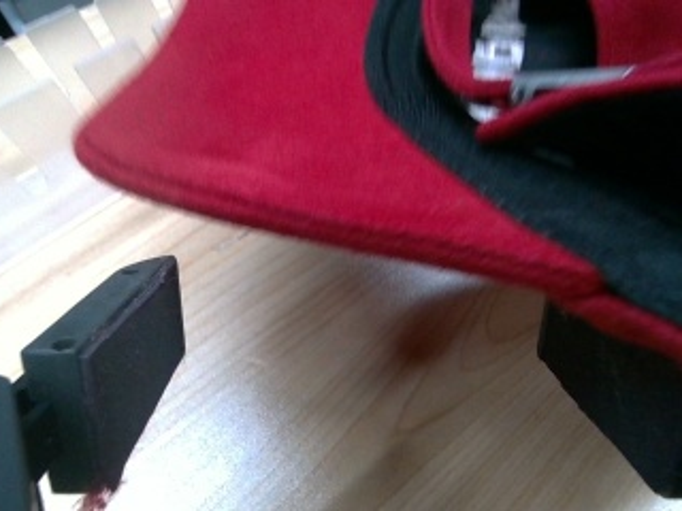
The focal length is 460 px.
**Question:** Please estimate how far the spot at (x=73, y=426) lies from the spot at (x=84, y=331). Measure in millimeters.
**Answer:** 14 millimeters

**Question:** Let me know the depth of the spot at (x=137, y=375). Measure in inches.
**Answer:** 3.0 inches

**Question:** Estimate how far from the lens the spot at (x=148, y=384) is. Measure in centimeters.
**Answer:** 8.0 centimeters

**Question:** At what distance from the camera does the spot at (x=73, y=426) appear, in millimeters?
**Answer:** 63 millimeters

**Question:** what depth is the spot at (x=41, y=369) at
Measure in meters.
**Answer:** 0.061 meters

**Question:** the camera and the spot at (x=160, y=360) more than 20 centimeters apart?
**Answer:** no

